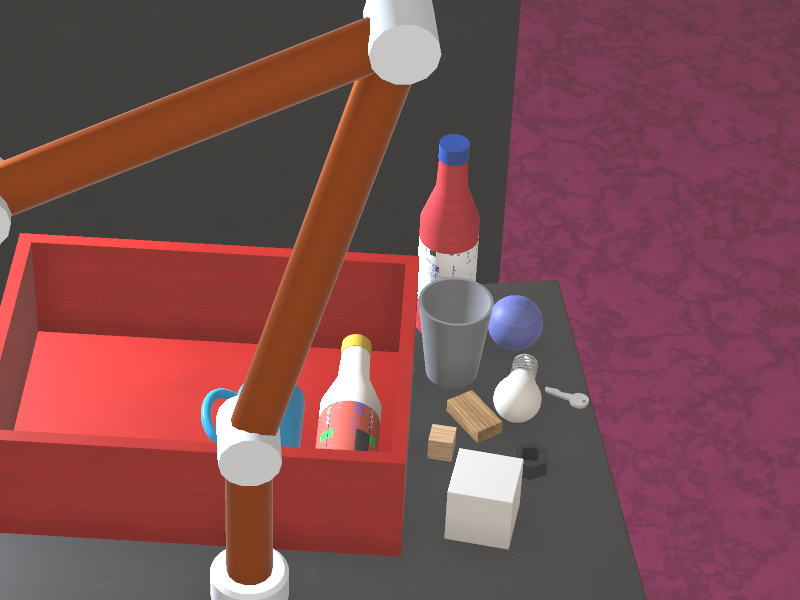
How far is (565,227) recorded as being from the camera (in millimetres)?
3925

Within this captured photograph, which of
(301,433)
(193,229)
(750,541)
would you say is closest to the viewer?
(301,433)

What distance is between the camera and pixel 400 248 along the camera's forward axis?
3.03m

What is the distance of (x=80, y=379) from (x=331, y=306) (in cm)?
26.2

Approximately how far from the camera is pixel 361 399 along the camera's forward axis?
2.38 meters

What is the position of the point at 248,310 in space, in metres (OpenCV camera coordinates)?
(-0.153, 0.011, 2.499)

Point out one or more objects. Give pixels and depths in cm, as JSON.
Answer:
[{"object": "cup", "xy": [454, 329], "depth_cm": 242.6}, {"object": "nut", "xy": [533, 455], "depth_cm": 240.9}]

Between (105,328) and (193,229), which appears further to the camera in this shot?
(193,229)

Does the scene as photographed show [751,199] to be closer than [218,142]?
No

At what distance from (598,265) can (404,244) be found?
2.892 feet

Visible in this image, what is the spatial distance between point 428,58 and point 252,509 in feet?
1.64

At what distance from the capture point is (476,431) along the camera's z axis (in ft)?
7.95

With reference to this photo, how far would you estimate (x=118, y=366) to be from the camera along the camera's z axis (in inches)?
98.18

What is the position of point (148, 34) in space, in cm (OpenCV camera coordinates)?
(-28.4, -30.0, 278.4)

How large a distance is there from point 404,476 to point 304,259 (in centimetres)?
32.3

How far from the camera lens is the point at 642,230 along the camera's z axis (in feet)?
12.88

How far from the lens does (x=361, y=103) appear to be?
1.90 metres

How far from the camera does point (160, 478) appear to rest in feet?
7.41
